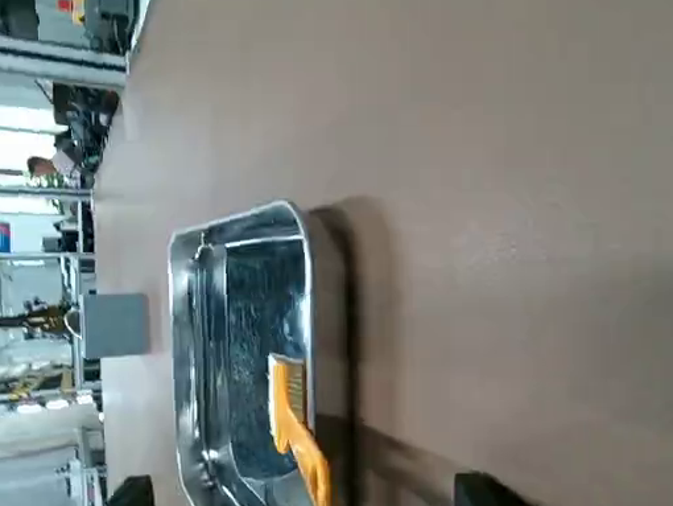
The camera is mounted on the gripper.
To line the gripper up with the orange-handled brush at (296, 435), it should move 7 millimetres left and 0 millimetres up.
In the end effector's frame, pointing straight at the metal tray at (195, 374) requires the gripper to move down.
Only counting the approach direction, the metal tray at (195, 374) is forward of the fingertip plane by 261 millimetres.
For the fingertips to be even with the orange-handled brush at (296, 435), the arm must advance 32 millimetres.
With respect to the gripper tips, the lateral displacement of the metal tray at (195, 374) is 108 millimetres left.
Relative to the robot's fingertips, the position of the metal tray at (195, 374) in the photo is higher.
